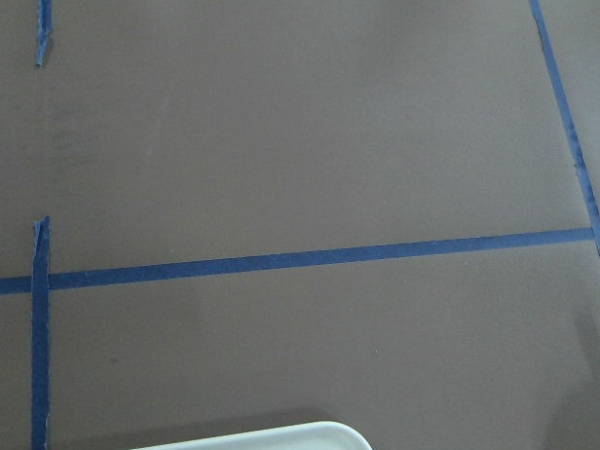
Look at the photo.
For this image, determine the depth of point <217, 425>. 27.4 centimetres, roughly.
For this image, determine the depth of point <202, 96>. 32.3 centimetres, roughly.
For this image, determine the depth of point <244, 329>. 29.0 centimetres, roughly.
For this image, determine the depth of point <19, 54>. 30.6 centimetres, roughly.
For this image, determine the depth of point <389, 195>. 33.1 centimetres, roughly.
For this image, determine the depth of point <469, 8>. 38.6 centimetres, roughly.
